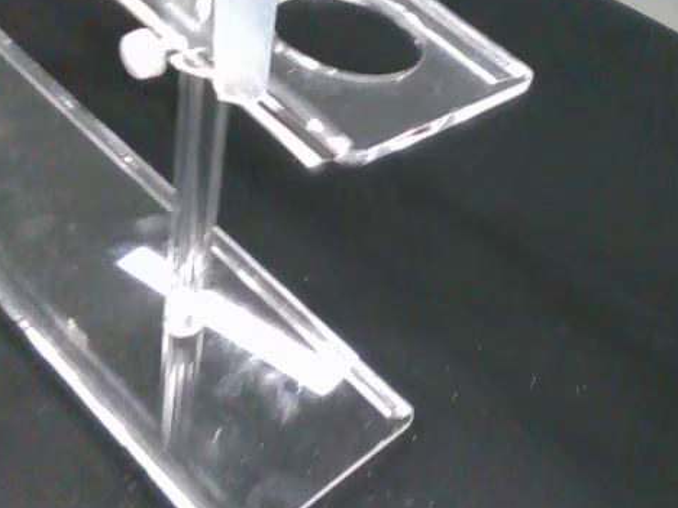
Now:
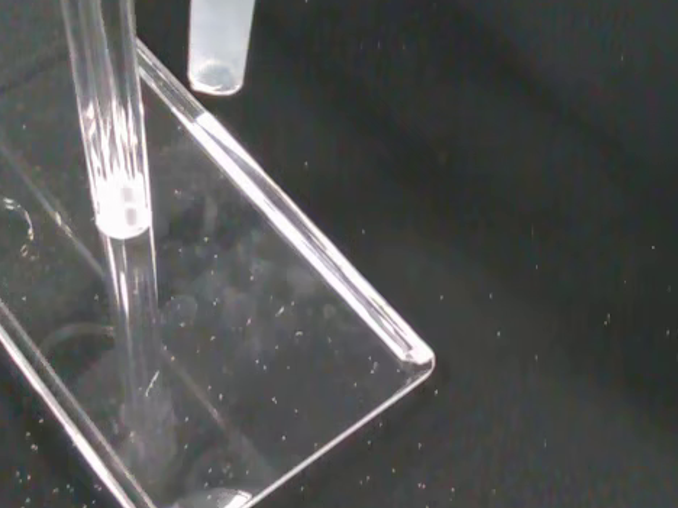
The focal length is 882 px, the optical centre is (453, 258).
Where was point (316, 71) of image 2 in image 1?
[310, 211]
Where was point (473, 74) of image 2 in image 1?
[425, 209]
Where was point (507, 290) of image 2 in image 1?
[461, 364]
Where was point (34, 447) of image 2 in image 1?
[131, 486]
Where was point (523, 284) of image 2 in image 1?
[473, 360]
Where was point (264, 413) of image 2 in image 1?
[294, 455]
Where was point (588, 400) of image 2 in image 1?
[525, 440]
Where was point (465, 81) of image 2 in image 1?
[420, 215]
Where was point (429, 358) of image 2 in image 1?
[409, 412]
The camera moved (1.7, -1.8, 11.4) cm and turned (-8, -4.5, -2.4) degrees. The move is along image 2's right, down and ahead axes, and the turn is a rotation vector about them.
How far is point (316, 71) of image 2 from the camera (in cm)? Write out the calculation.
Same point in image 1: (310, 211)
Lens distortion: small
Without the rotation = (310, 211) rotated by (8, 4.5, 2.4) degrees = (383, 82)
Shift in x = 383 - 316 = 67 px
Pixels from centre = 383 - 453 = -70 px
Depth = (focal length * move right - pixels from centre * move ahead) / shift = (882 * 1.7 - (-70) * 11.4) / 67 = (1499.4 - (-798)) / 67 = 2297.4 / 67 = 34.3 cm
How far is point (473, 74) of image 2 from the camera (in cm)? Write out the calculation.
Same point in image 1: (425, 209)
Lens distortion: small
Without the rotation = (425, 209) rotated by (8, 4.5, 2.4) degrees = (499, 84)
Shift in x = 499 - 473 = 26 px
Pixels from centre = 499 - 453 = 46 px
Depth = (focal length * move right - pixels from centre * move ahead) / shift = (882 * 1.7 - 46 * 11.4) / 26 = (1499.4 - 524.4) / 26 = 975 / 26 = 37.5 cm
